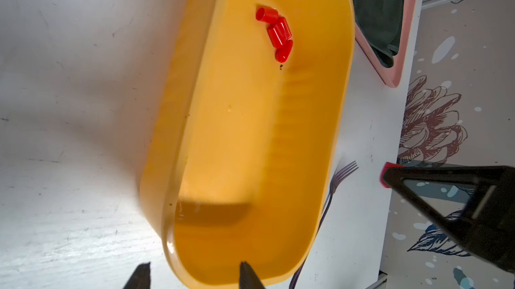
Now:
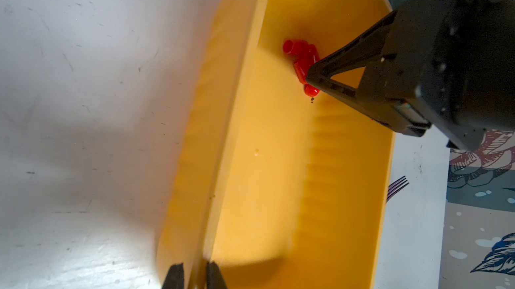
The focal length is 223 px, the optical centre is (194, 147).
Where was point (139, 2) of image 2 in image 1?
out of view
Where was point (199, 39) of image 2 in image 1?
[172, 13]
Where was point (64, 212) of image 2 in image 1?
[37, 160]
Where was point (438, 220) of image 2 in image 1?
[384, 206]
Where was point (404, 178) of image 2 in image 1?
[354, 162]
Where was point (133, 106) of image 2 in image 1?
[106, 68]
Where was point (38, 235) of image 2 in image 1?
[11, 178]
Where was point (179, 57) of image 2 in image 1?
[151, 28]
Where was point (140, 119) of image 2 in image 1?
[112, 82]
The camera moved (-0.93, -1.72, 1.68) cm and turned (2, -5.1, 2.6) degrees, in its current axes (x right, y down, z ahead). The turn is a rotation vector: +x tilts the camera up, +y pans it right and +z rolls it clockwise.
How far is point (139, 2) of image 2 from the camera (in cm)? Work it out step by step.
In image 1: out of view, so can't triangulate
Depth ≈ 13.2 cm
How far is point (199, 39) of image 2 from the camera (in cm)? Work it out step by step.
In image 1: (172, 13)
Lens distortion: small, but non-square pixels can throw off triangulation
Depth ≈ 15.4 cm
